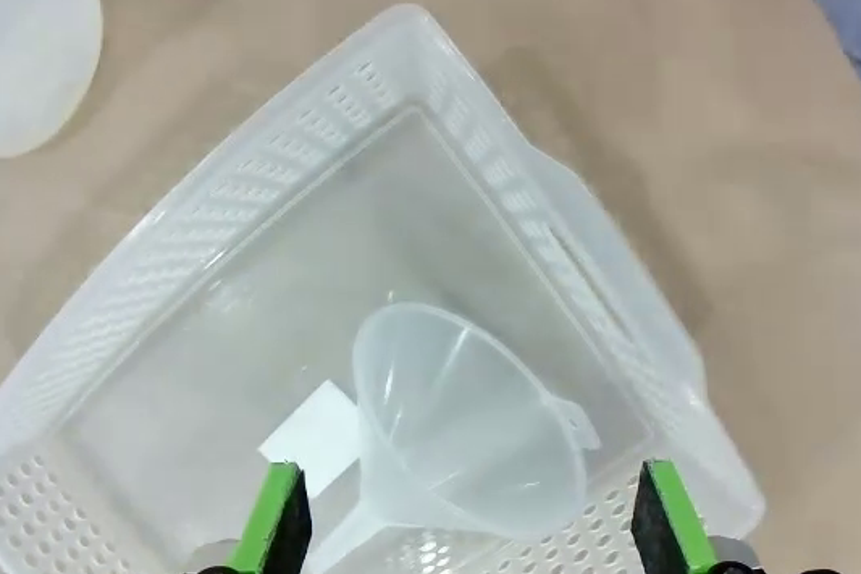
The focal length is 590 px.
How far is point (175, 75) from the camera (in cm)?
23.0
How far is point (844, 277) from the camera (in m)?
0.25
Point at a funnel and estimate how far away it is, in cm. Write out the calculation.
Position in the image: (467, 434)
Edges: (361, 437), (585, 483)
Size in the image = sqrt((585 - 361)^2 + (483 - 437)^2) = 229 px
Actual size: about 10.7 cm
Depth = focal length * actual size / size in the image = 590 * 10.7 / 229 = 27.6 cm
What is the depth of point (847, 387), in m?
0.26
